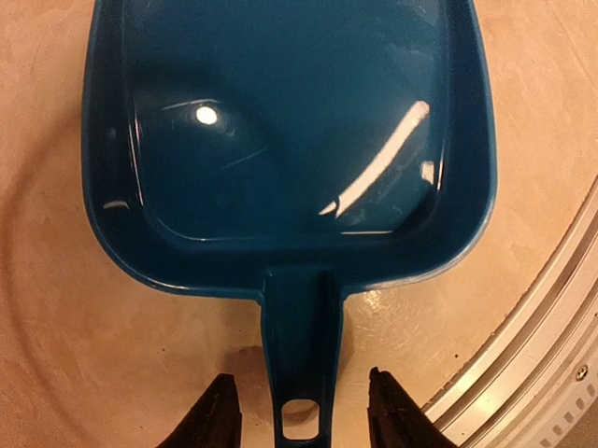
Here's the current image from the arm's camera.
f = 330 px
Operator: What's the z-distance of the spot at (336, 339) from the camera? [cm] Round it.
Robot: ~9 centimeters.
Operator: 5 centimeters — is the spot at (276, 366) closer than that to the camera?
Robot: No.
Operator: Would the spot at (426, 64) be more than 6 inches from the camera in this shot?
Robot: No.
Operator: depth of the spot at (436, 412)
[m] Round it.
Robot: ~0.12 meters.
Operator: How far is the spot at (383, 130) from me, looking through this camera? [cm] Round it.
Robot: ~10 centimeters.
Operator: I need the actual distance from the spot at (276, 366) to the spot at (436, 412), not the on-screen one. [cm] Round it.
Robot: ~8 centimeters.
